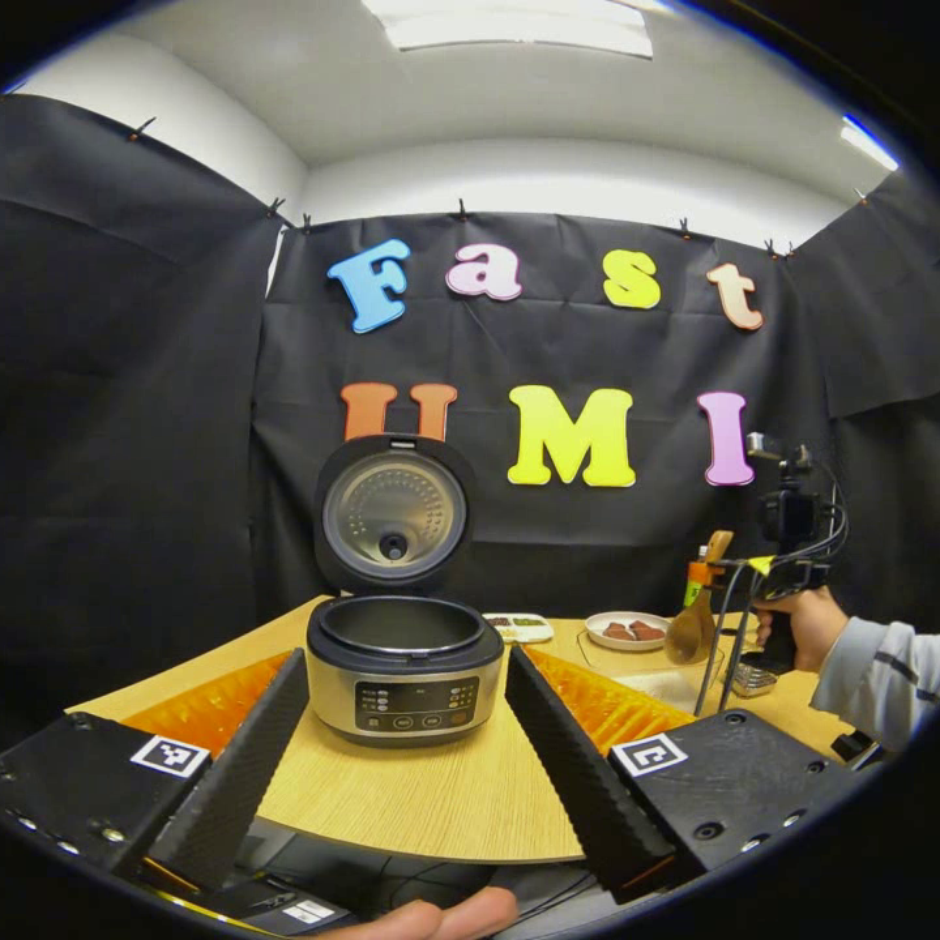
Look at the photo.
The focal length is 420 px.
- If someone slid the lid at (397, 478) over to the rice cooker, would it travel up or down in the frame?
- Down.
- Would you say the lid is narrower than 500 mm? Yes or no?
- Yes.
